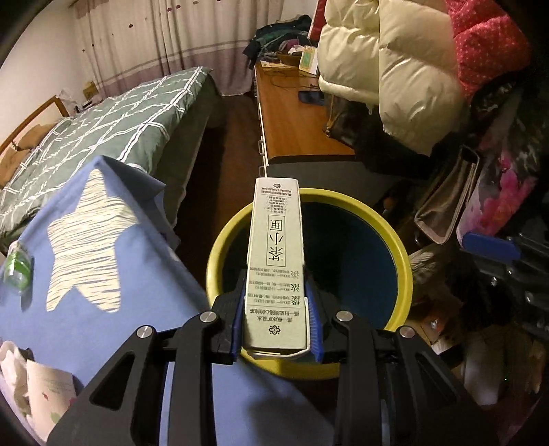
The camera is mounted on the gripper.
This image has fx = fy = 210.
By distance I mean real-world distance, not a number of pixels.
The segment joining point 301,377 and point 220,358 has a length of 13 centimeters.
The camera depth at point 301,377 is 15 centimeters.
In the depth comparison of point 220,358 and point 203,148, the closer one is point 220,358.
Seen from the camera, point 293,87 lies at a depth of 92 centimeters.
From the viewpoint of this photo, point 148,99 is 102 centimeters away.
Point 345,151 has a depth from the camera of 56 centimeters.
